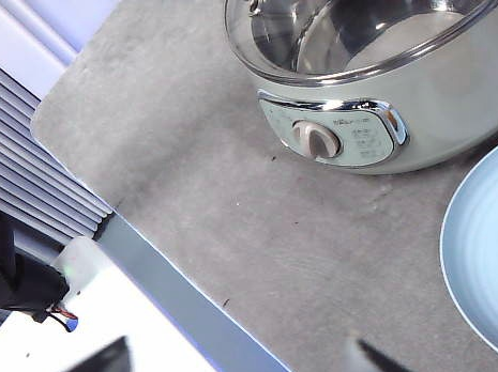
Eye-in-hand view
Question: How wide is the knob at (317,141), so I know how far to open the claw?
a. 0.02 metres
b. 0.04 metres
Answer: b

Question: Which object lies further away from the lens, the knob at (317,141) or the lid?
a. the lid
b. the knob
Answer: a

